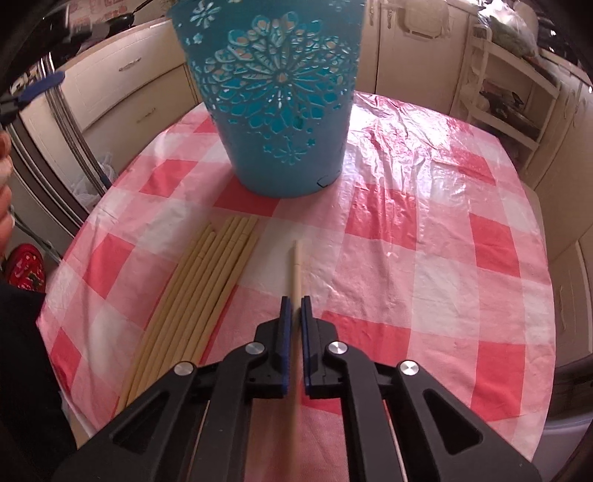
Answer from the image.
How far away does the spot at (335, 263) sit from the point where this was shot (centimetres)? ~15cm.
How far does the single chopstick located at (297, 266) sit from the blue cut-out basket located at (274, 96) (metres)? ~0.10m.
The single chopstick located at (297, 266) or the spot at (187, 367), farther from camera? The single chopstick located at (297, 266).
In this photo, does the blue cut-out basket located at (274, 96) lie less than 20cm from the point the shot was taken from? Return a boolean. True
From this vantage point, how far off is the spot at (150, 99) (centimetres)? ~85cm.
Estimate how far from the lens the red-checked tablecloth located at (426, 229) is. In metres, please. ~0.15m.
